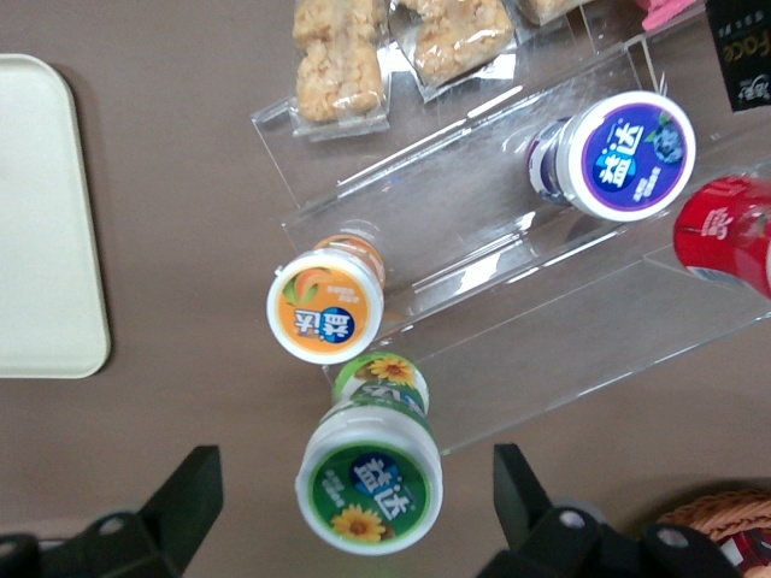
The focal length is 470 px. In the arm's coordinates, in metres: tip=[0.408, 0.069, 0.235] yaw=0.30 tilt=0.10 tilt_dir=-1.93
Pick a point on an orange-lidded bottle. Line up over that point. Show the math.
Orange-lidded bottle: at (327, 316)
Where the gripper would land: (367, 425)
Error right in the image ≈ -0.025 m
Error up in the image ≈ 0.027 m
Image right, in the arm's axes = (cos(yaw), sin(yaw)) = (cos(0.30), sin(0.30)) = (0.955, 0.296)
Image up, in the arm's axes = (-sin(yaw), cos(yaw)) = (-0.296, 0.955)
Move = error right · image right + error up · image up = -0.025 · (0.955, 0.296) + 0.027 · (-0.296, 0.955) = (-0.032, 0.018) m
Target = tip + move = (0.408, 0.069) + (-0.032, 0.018) = (0.376, 0.087) m
Distance to move = √((-0.032)² + 0.018²) = 0.037 m
Lined up before moving (within 0.02 m)? 0.037 ≥ 0.02, so no
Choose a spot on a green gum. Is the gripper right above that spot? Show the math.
Green gum: at (370, 483)
Where the gripper would land: (367, 425)
Error right in the image ≈ 0.001 m
Error up in the image ≈ -0.020 m
Image right, in the arm's axes = (cos(yaw), sin(yaw)) = (cos(0.30), sin(0.30)) = (0.955, 0.296)
Image up, in the arm's axes = (-sin(yaw), cos(yaw)) = (-0.296, 0.955)
Move = error right · image right + error up · image up = 0.001 · (0.955, 0.296) + (-0.020) · (-0.296, 0.955) = (0.007, -0.019) m
Target = tip + move = (0.408, 0.069) + (0.007, -0.019) = (0.415, 0.050) m
Distance to move = √(0.007² + (-0.019)²) = 0.02025 m
Lined up (within 0.02 m)? 0.02025 ≥ 0.02, so no
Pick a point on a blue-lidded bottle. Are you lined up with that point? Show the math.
Blue-lidded bottle: at (633, 155)
Where the gripper would land: (367, 425)
Error right in the image ≈ 0.112 m
Error up in the image ≈ 0.097 m
Image right, in the arm's axes = (cos(yaw), sin(yaw)) = (cos(0.30), sin(0.30)) = (0.955, 0.296)
Image up, in the arm's axes = (-sin(yaw), cos(yaw)) = (-0.296, 0.955)
Move = error right · image right + error up · image up = 0.112 · (0.955, 0.296) + 0.097 · (-0.296, 0.955) = (0.078, 0.126) m
Target = tip + move = (0.408, 0.069) + (0.078, 0.126) = (0.486, 0.195) m
Distance to move = √(0.078² + 0.126²) = 0.148 m
Lined up (within 0.02 m)? 0.148 ≥ 0.02, so no
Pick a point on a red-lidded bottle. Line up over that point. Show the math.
Red-lidded bottle: at (723, 230)
Where the gripper would land: (367, 425)
Error right in the image ≈ 0.146 m
Error up in the image ≈ 0.066 m
Image right, in the arm's axes = (cos(yaw), sin(yaw)) = (cos(0.30), sin(0.30)) = (0.955, 0.296)
Image up, in the arm's axes = (-sin(yaw), cos(yaw)) = (-0.296, 0.955)
Move = error right · image right + error up · image up = 0.146 · (0.955, 0.296) + 0.066 · (-0.296, 0.955) = (0.120, 0.106) m
Target = tip + move = (0.408, 0.069) + (0.120, 0.106) = (0.528, 0.175) m
Distance to move = √(0.120² + 0.106²) = 0.160 m
Lined up before moving (within 0.02 m)? 0.160 ≥ 0.02, so no
